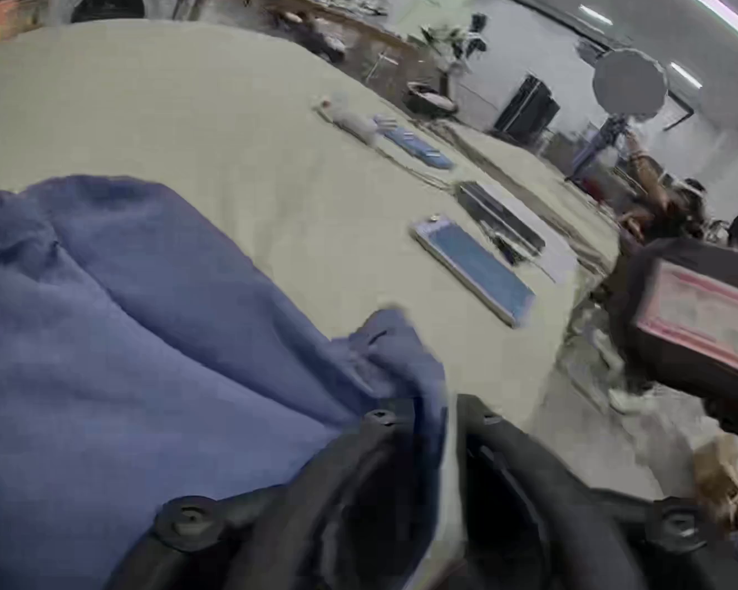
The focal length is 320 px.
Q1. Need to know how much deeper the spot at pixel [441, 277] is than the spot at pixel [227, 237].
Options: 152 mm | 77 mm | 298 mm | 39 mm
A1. 77 mm

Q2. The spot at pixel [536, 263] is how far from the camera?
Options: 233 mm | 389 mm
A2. 389 mm

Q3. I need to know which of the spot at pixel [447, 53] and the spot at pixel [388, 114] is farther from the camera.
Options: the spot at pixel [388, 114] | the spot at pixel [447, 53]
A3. the spot at pixel [447, 53]

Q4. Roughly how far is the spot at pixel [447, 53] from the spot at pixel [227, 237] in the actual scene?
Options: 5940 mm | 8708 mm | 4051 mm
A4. 4051 mm

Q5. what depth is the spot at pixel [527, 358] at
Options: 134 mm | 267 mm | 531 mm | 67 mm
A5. 267 mm

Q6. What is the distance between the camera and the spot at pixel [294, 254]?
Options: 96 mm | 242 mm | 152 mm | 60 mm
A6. 242 mm

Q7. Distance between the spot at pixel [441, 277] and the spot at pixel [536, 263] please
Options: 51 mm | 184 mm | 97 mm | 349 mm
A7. 184 mm

